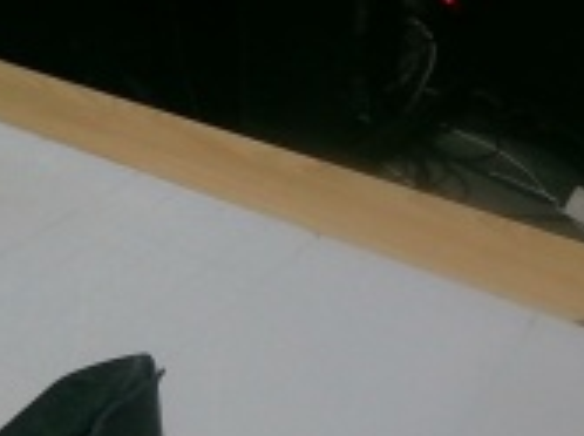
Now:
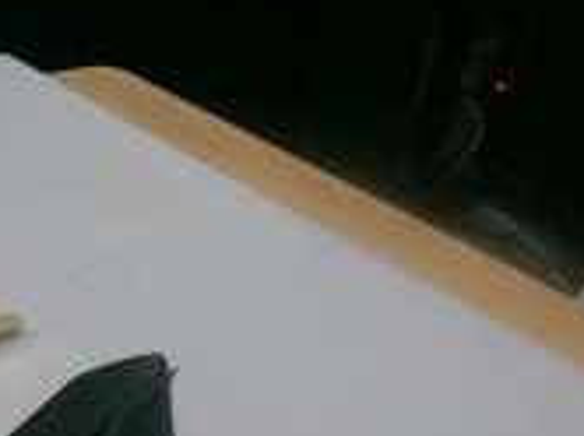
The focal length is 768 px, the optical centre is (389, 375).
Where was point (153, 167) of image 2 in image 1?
[11, 163]
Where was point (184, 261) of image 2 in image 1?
[45, 270]
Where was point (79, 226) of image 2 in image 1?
out of view
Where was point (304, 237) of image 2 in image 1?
[189, 212]
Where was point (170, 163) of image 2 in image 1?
[32, 155]
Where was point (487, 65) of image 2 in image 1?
out of view
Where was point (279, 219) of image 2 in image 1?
[160, 197]
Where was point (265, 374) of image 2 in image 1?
hidden
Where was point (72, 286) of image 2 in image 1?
out of view
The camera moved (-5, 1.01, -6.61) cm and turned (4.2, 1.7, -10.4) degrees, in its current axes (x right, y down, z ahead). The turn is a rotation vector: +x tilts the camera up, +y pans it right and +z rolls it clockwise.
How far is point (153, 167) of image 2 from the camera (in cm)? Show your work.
In image 1: (11, 163)
Lens distortion: small
With the camera's turn undone = (11, 163) rotated by (-4.2, -1.7, 10.4) degrees = (30, 154)
Disparity in x = 30 - 153 = -123 px
Pixels from centre = 30 - 389 = -359 px
Depth = (focal length * move right - pixels from centre * move ahead) / disparity = (768 * (-5) - (-359) * (-6.61)) / (-123) = (-3840 - 2372.99) / (-123) = -6212.99 / (-123) = 50.5 cm
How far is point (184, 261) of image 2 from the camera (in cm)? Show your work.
In image 1: (45, 270)
Lens distortion: small
With the camera's turn undone = (45, 270) rotated by (-4.2, -1.7, 10.4) degrees = (41, 263)
Disparity in x = 41 - 184 = -143 px
Pixels from centre = 41 - 389 = -348 px
Depth = (focal length * move right - pixels from centre * move ahead) / disparity = (768 * (-5) - (-348) * (-6.61)) / (-143) = (-3840 - 2300.28) / (-143) = -6140.28 / (-143) = 42.9 cm
